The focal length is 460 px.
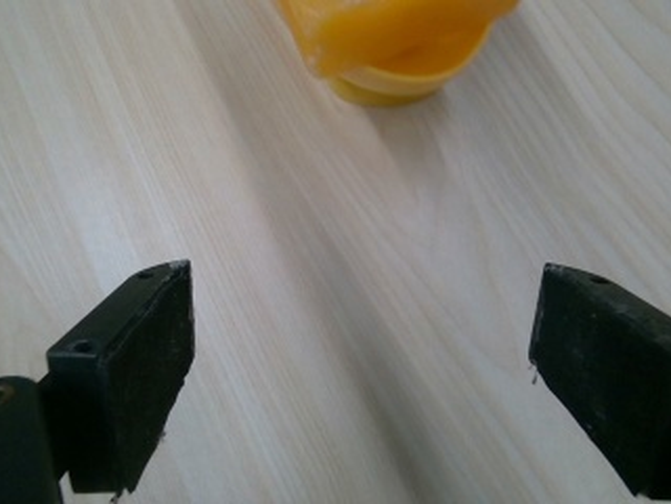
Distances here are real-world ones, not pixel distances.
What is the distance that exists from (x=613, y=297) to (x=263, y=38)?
0.183 meters

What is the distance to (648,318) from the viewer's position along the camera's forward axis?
2.89 inches

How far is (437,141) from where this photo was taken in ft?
0.646

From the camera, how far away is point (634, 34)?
203 mm

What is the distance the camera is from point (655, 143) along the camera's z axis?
19.6 centimetres

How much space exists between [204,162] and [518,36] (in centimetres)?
15.0

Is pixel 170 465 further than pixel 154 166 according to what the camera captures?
No

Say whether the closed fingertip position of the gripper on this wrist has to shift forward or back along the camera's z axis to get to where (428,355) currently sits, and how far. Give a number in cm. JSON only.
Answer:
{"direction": "forward", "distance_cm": 6.9}

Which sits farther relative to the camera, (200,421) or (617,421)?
(200,421)

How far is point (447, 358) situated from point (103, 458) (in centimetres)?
14.1

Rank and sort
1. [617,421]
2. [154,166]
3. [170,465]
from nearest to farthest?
[617,421], [170,465], [154,166]

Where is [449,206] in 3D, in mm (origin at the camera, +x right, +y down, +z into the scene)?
(47, -19, 192)

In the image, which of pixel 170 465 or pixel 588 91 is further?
pixel 588 91

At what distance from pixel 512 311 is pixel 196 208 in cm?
13.7

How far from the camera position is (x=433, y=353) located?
0.598 ft

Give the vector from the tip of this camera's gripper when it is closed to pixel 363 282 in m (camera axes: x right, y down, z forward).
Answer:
(0.007, 0.006, 0.074)

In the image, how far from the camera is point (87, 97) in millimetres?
203

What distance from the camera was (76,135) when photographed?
0.200m

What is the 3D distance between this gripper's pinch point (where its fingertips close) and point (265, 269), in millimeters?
83

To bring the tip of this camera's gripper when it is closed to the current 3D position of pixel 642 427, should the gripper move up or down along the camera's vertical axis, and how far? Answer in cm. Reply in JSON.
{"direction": "down", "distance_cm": 2.0}

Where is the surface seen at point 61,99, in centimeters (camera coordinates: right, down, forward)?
(-12.6, -7.0, 20.3)

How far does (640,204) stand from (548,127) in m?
0.049

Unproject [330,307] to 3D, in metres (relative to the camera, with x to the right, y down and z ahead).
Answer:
(-0.002, 0.023, 0.185)

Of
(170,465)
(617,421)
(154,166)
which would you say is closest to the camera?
(617,421)

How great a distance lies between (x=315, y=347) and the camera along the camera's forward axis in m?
0.183

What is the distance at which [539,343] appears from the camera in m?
0.097
